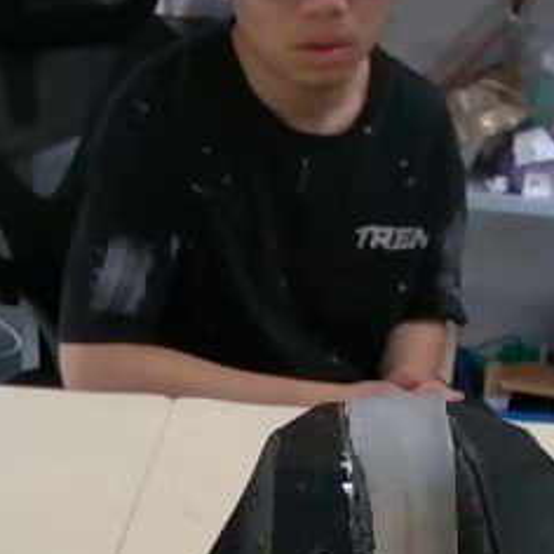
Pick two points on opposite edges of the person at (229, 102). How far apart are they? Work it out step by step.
Actual size ≈ 34.8 cm
Edges: (113, 102), (444, 102)
Apparent size = 444 − 113 = 331 px
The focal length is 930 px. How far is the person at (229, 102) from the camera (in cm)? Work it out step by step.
Distance = focal length × actual size / apparent size = 930 × 34.8 / 331 = 97.8 cm
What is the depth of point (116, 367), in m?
0.852
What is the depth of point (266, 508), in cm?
7.8
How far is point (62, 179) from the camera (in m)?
1.111
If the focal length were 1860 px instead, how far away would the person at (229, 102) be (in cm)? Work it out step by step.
Distance = focal length × actual size / apparent size = 1860 × 34.8 / 331 = 195.6 cm
